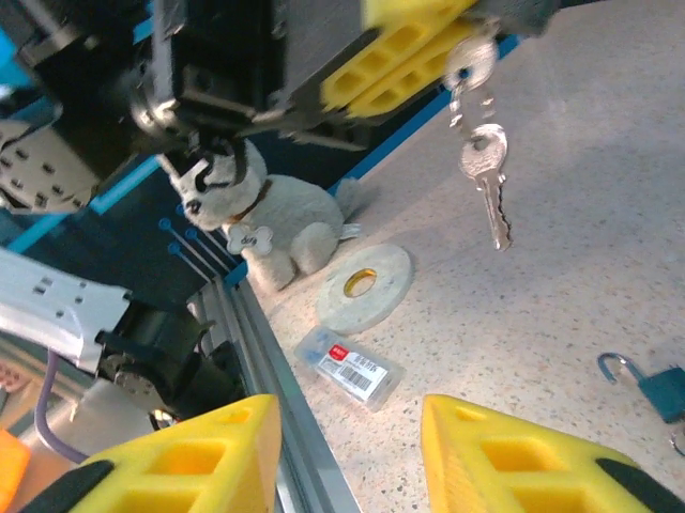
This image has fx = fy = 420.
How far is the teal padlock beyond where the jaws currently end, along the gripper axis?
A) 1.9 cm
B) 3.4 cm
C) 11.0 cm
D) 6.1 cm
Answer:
C)
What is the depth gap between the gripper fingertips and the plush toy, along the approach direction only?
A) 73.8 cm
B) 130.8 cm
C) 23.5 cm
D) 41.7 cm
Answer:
D)
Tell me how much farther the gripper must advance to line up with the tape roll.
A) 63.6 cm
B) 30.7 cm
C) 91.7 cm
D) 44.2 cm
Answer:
B)
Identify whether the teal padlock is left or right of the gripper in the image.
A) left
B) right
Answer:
B)
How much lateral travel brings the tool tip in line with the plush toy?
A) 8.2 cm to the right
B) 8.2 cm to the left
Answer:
B)
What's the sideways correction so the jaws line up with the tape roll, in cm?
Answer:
0.4 cm to the right.
